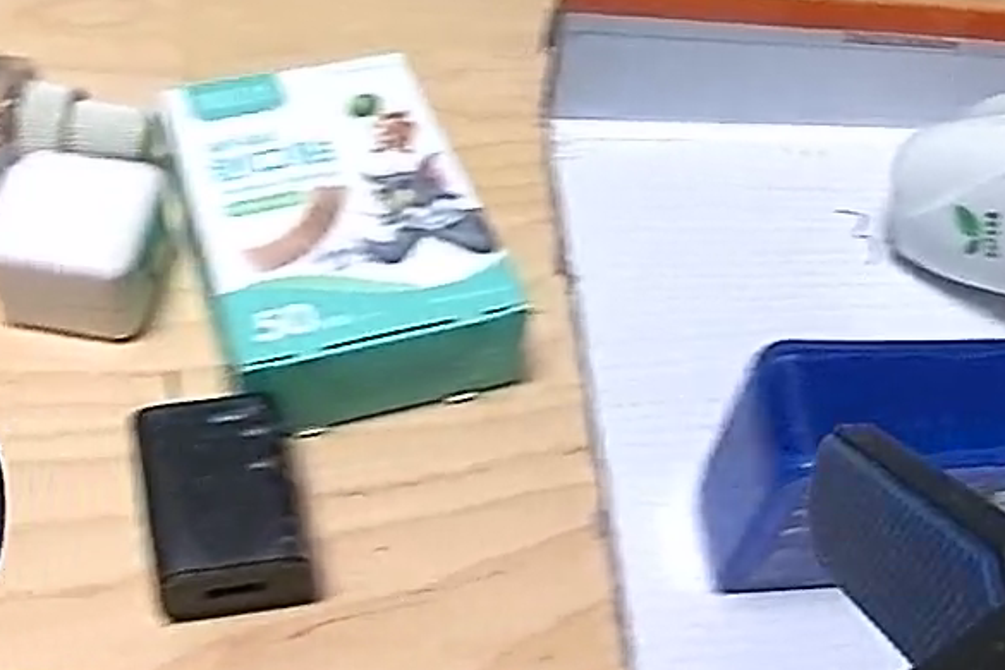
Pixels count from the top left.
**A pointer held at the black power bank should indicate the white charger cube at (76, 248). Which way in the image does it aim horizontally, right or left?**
left

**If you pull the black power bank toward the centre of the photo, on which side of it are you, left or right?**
right

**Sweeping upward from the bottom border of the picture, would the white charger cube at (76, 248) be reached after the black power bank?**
yes

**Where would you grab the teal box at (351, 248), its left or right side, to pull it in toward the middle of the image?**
right

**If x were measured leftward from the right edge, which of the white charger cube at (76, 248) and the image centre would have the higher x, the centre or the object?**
the object

